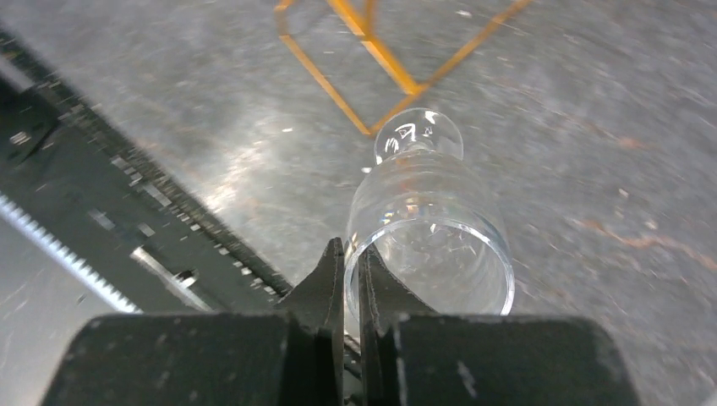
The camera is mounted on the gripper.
> From the surface at column 155, row 277, how far is the surface at column 584, row 200 in centimeters?
48.6cm.
> I want to know how far the surface at column 604, row 271 is from the camera. Measure in centimeters.
40.8cm.
> Not the pixel distance, the real one: how far is the surface at column 327, row 67 from the surface at column 604, row 271 in centimeters?
38.5cm.
> Work out how far the surface at column 215, row 219 is from the surface at column 252, row 283. Measure in centimeters.
8.3cm.
> What's the range from the camera to the surface at column 215, row 219 in centimeters?
40.6cm.
> In this picture, how far from the camera is the surface at column 327, row 67 in centimeters?
40.1cm.
> Is the surface at column 252, row 283 more than 62cm from where the picture was taken? (yes/no)
No.
